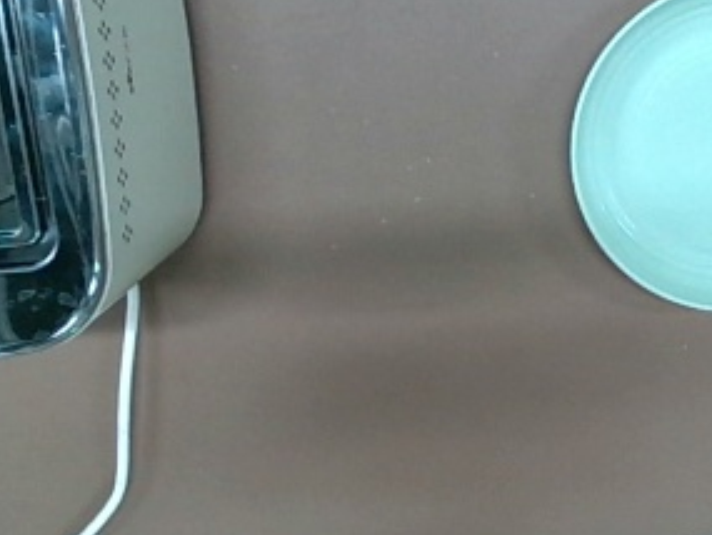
point x=46, y=491 distance from viewpoint (cm)	67.1
estimated 3D distance, point x=660, y=453 to point x=443, y=383 (cm)	14.8
point x=660, y=453 depth (from camera) (cm)	61.7
depth reading for point x=216, y=426 (cm)	64.6
spatial distance point x=256, y=491 to point x=133, y=416 (cm)	9.3
distance camera to point x=256, y=491 (cm)	65.5
Euclidean point x=216, y=426–point x=640, y=203 (cm)	30.5
range to point x=133, y=416 (cm)	65.0
